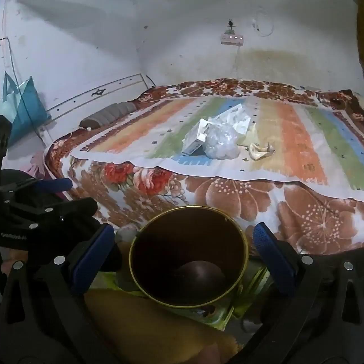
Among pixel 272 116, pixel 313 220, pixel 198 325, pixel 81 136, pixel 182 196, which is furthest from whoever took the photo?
pixel 81 136

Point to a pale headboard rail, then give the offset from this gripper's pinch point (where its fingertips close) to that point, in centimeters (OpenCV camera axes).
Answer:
[95,95], offset (-70.2, -72.4, 100.6)

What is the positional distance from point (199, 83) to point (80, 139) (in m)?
1.083

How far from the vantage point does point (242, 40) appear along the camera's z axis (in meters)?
0.949

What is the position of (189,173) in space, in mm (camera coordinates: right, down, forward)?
(19, -21, 431)

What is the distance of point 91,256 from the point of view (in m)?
0.080

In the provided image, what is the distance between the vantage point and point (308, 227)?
28.4cm

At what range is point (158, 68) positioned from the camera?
1448 millimetres

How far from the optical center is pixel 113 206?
0.652 m

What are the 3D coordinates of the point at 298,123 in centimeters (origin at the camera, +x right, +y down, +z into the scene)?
(52.1, -25.9, 60.5)

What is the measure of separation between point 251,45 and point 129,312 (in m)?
1.631

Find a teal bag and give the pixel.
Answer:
(21, 103)

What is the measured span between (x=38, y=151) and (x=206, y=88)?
4.375ft

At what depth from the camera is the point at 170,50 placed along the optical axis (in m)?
1.273

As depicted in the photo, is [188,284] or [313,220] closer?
[313,220]

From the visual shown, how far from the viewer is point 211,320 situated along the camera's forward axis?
0.393m

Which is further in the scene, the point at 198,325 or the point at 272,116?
the point at 272,116

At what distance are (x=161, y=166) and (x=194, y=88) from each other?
112.5cm

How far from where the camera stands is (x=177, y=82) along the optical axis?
4.838 feet
